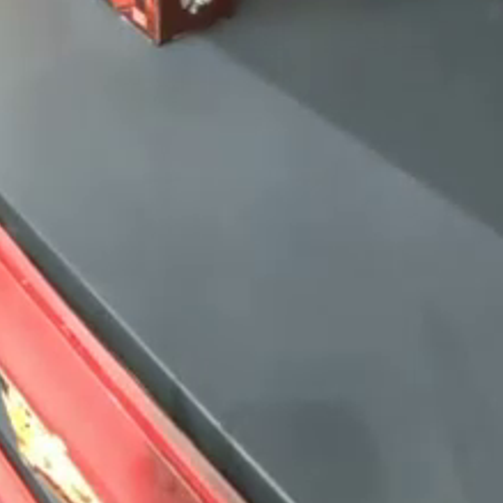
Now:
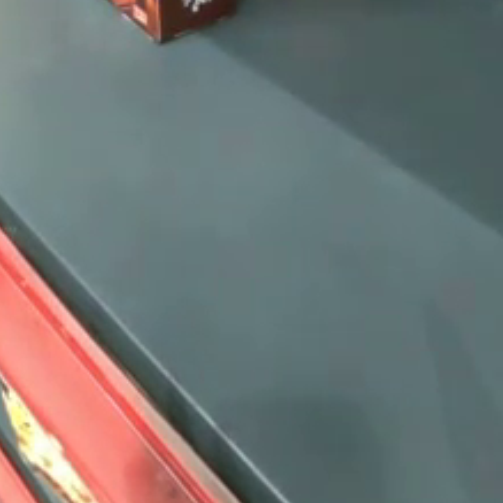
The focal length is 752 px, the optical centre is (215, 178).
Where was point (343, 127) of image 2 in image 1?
[341, 128]
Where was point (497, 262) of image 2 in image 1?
[493, 261]
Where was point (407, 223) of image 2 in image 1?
[405, 223]
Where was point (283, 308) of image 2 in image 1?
[283, 307]
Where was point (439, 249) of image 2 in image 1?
[437, 247]
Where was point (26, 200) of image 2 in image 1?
[27, 200]
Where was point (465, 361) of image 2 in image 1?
[462, 358]
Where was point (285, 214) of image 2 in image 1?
[284, 214]
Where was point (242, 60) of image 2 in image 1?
[241, 62]
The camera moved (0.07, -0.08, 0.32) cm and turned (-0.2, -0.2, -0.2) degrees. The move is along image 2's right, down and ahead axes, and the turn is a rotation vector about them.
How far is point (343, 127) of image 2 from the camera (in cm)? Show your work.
Same point in image 1: (341, 128)
Lens distortion: small
Corrected for the turn = (341, 128) rotated by (0.2, 0.2, 0.2) degrees = (344, 126)
Parallax in x = 344 − 343 = 1 px, too small to triangulate
Depth ≈ 31.4 cm
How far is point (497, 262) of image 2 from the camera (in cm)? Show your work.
Same point in image 1: (493, 261)
Lens distortion: small
Corrected for the turn = (493, 261) rotated by (0.2, 0.2, 0.2) degrees = (496, 259)
Parallax in y = 259 − 262 = -3 px, too small to triangulate
Depth ≈ 26.3 cm
